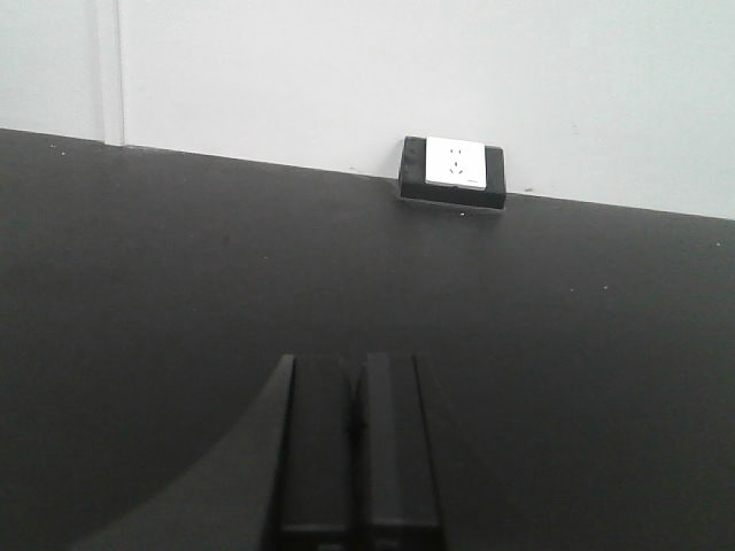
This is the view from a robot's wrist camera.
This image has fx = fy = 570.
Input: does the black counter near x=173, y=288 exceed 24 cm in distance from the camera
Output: Yes
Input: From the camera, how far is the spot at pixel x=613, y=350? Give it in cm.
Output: 48.8 cm
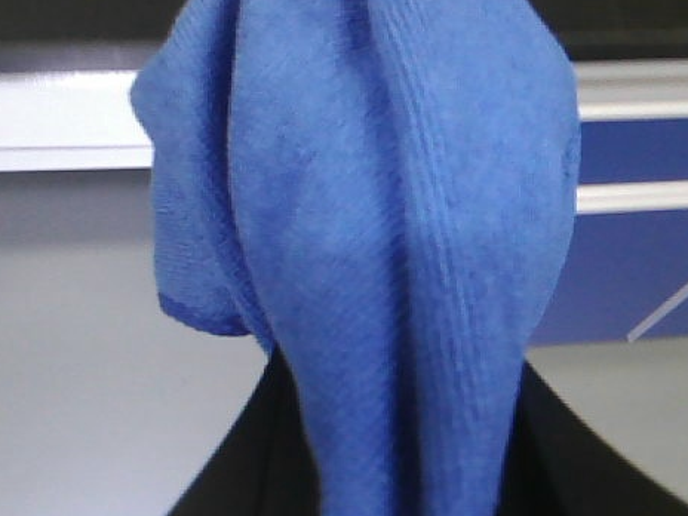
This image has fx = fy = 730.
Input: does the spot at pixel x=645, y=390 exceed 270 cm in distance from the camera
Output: No
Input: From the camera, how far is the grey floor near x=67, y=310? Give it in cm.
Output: 117.1 cm
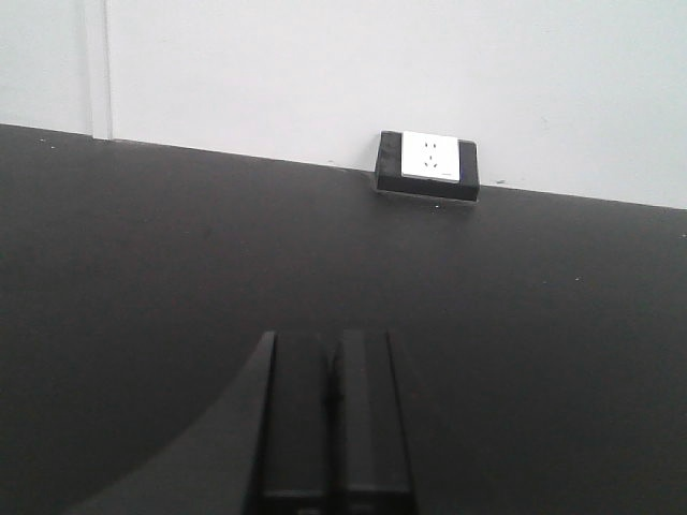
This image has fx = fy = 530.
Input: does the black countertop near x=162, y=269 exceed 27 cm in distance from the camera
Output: Yes
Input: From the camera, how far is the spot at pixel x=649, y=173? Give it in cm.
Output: 83.9 cm
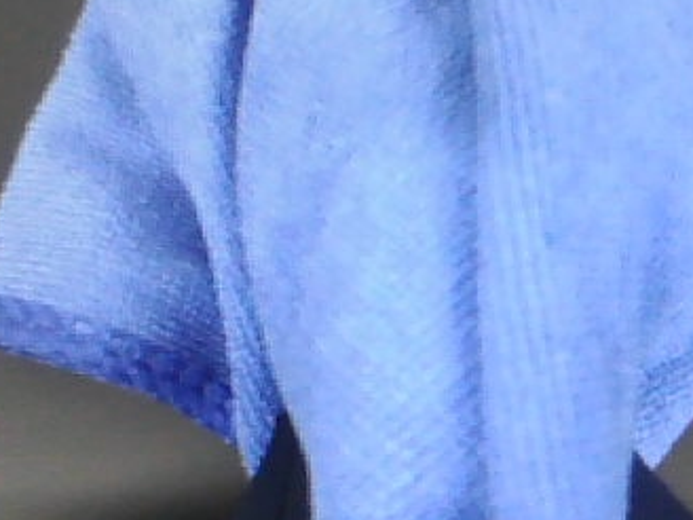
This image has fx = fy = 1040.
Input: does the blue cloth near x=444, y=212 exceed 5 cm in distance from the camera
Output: Yes
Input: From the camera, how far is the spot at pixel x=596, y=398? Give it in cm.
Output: 8.8 cm
